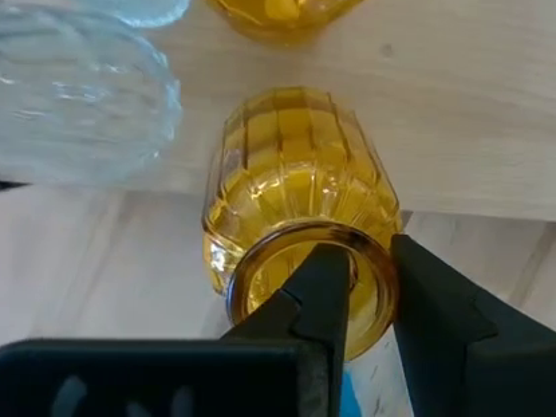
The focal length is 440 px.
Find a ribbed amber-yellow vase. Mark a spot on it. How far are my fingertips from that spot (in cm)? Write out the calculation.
Where the fingertips would meet: at (374, 255), depth ≈ 11.0 cm
Ribbed amber-yellow vase: at (290, 176), depth ≈ 10.1 cm
Ahead = object depth - fingertip depth = 10.1 - 11.0 = -0.9 cm
Right of the fingertips ≈ -2.0 cm
Down from the fingertips ≈ -2.0 cm
Straight-line distance = √(ahead² + right² + down²) = √((-0.9)² + (-2.0)² + (-2.0)²) = 3.0 cm
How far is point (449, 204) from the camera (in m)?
0.227
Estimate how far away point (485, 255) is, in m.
0.281
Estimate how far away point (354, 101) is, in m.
0.212
